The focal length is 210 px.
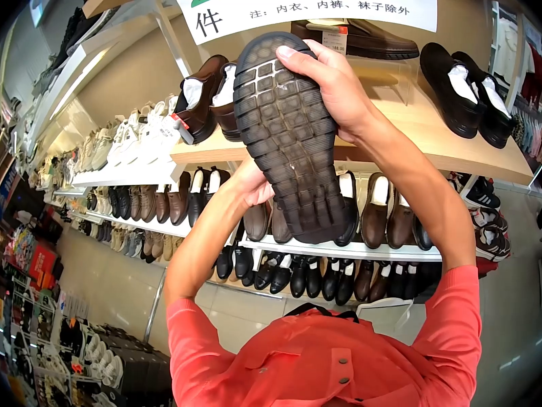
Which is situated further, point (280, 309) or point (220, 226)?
point (280, 309)

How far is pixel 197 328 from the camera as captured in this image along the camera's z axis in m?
0.250

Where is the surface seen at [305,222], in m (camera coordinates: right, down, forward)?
(0.043, 0.024, 0.259)

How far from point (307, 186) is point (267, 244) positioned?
22.74 inches

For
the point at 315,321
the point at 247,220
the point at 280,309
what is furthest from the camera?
the point at 280,309

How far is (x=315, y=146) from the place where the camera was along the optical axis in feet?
0.678

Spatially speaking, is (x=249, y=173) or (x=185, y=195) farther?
(x=185, y=195)

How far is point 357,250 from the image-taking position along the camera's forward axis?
664mm

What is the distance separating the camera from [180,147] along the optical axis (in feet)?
1.391

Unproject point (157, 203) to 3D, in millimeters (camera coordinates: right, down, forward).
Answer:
(-607, -1, 991)

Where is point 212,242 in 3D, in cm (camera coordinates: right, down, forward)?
(-8.9, 5.9, 30.6)

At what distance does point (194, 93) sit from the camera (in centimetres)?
39.7

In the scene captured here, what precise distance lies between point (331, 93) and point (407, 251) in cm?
72.3

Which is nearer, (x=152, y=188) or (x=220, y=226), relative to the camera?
(x=220, y=226)

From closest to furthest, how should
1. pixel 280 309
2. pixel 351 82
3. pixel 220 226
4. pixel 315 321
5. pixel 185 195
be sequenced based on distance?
1. pixel 351 82
2. pixel 220 226
3. pixel 315 321
4. pixel 185 195
5. pixel 280 309

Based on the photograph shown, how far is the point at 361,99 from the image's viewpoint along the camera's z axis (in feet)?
0.510

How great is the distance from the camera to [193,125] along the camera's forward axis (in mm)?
381

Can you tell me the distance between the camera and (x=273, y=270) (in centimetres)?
124.3

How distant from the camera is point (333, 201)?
24.0 centimetres

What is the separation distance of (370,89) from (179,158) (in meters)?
0.472

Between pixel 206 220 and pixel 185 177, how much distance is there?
76.3 cm

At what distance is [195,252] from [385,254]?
639 mm

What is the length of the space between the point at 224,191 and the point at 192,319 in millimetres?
197
